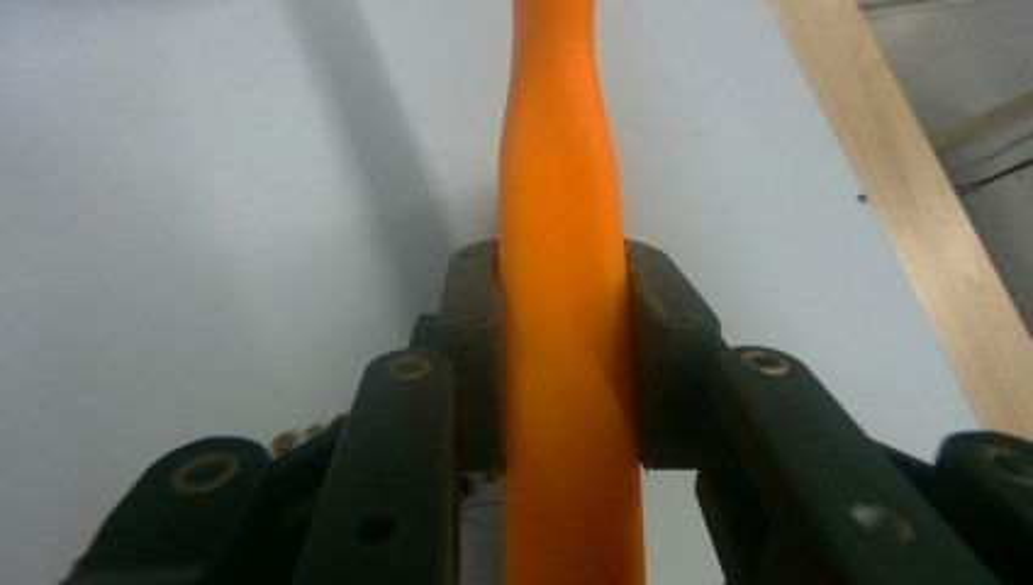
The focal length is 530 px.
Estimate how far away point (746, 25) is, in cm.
22.5
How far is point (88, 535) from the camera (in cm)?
11.0
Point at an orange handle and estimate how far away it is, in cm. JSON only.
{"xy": [571, 496], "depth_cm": 8.0}
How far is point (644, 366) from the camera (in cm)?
8.1
